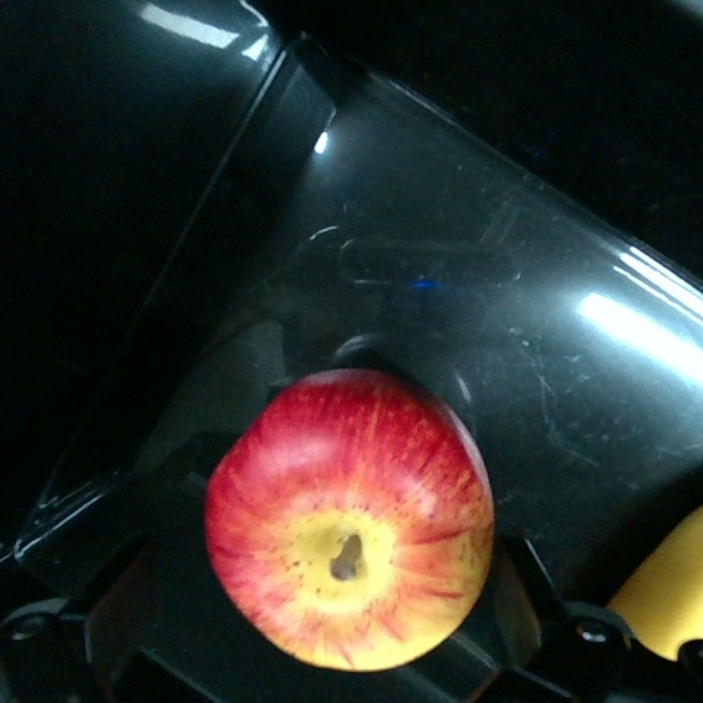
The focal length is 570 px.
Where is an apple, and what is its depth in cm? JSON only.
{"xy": [351, 504], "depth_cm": 12.2}
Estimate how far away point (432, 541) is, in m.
0.123
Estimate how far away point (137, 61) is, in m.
0.126
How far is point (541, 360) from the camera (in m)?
0.180
